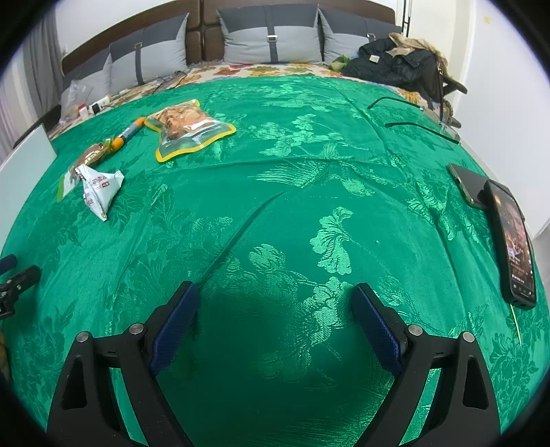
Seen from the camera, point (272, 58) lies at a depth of 87.7 cm.
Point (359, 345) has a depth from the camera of 9.5 cm.
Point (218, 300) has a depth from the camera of 11.4 cm.
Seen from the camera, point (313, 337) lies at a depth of 10.0 cm.
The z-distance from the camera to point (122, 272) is 12.2 cm.
